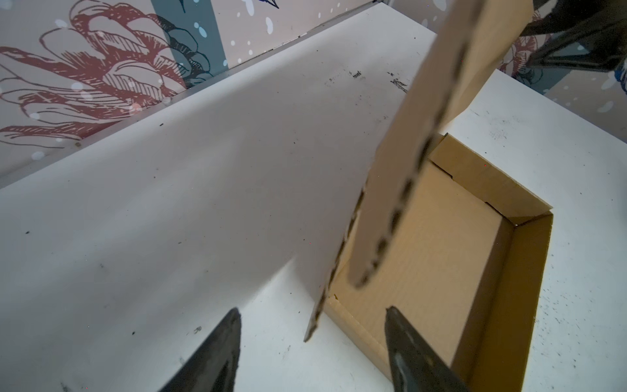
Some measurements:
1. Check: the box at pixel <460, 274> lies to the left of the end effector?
no
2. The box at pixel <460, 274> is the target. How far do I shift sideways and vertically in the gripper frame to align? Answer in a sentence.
Aligning the claw with the box at pixel <460, 274> in the gripper frame takes 18.6 centimeters right and 12.3 centimeters down.
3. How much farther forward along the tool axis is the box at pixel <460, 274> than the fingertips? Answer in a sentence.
The remaining forward travel before the fingers are even with the box at pixel <460, 274> is 14.0 centimeters.
